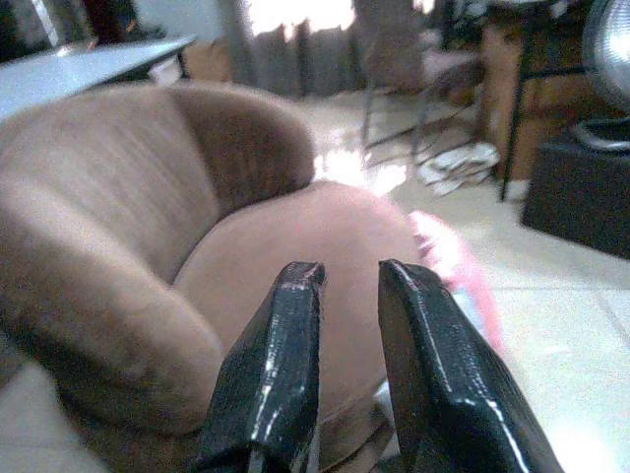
Question: How far does the camera sit from point x=264, y=166?
Answer: 100.9 cm

Question: How far does the camera sit from point x=303, y=192?
Answer: 103.0 cm

Question: How far does the camera sit from point x=153, y=172?
Answer: 83.6 cm

Question: How far does the camera sit from point x=196, y=385?
Answer: 51.6 cm

Question: How far does the camera sit from point x=200, y=149?
Answer: 95.0 cm

Question: How far does the camera sit from point x=50, y=333?
Answer: 44.2 cm

